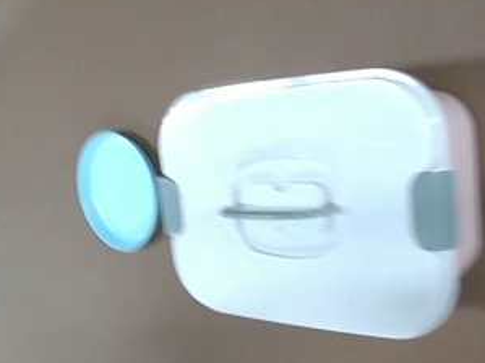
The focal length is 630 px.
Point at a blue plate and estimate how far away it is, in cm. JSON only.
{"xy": [114, 170], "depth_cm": 95.7}
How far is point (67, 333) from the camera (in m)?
1.166
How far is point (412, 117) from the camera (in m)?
0.507
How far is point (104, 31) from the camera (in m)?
0.933
